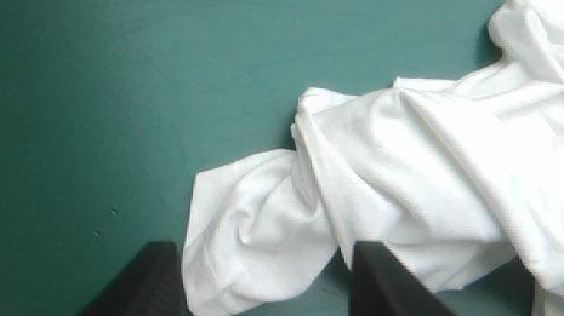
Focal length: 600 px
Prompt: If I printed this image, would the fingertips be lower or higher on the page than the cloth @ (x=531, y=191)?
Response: lower

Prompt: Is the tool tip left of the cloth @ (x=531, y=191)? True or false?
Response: true

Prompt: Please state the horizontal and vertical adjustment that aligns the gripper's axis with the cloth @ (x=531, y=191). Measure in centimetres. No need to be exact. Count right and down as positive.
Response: (12, 5)

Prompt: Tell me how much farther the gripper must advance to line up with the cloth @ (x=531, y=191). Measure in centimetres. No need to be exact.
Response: 15

